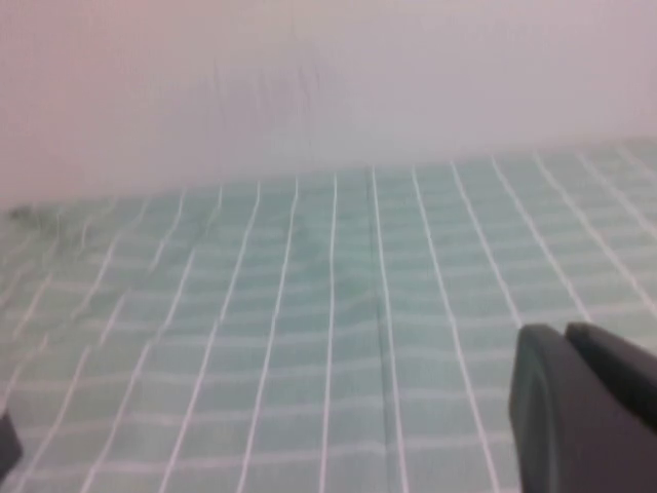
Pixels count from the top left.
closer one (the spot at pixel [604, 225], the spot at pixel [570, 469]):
the spot at pixel [570, 469]
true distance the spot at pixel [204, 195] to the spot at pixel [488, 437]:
21.1 inches
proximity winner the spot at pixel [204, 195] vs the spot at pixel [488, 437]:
the spot at pixel [488, 437]
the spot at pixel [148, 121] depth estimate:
31.0 inches
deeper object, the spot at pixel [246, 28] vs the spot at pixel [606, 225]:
the spot at pixel [246, 28]
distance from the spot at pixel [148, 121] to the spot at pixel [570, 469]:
31.4 inches
